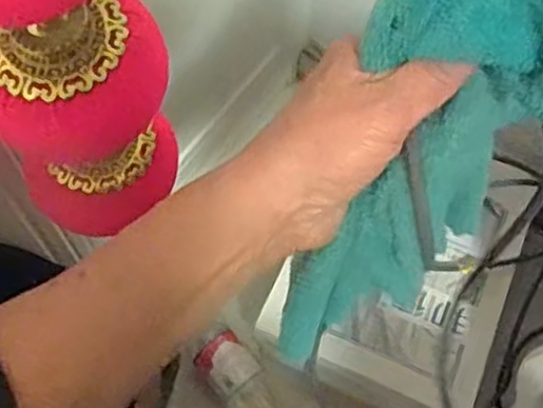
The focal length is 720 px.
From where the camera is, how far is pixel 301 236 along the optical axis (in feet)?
1.011

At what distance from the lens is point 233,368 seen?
2.807 feet

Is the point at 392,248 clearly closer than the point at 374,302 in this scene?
Yes

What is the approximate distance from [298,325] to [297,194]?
104mm

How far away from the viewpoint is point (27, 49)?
0.345 meters

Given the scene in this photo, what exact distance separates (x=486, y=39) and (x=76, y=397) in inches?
8.63

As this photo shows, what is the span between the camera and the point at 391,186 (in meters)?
0.308

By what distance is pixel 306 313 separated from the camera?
0.369 m

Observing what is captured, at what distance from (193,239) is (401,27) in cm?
12.0

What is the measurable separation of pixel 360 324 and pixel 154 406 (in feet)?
0.789

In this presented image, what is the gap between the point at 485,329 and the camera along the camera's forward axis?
81.3 cm

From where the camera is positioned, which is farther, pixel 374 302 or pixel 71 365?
pixel 374 302

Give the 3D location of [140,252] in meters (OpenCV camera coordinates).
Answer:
(-0.053, 0.019, 0.290)

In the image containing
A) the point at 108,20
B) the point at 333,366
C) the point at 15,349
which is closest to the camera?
the point at 15,349

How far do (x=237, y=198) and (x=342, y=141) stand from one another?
0.159 feet

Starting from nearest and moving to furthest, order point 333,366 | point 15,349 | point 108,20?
1. point 15,349
2. point 108,20
3. point 333,366

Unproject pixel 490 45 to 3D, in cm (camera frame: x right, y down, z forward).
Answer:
(8.6, -6.2, 27.8)

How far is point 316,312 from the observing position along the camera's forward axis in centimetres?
36.7

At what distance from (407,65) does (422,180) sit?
0.159ft

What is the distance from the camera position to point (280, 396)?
0.867 meters

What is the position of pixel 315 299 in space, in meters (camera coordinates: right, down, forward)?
(0.022, 0.048, 0.362)

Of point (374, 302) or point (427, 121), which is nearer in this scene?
point (427, 121)

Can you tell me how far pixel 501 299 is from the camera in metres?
0.814
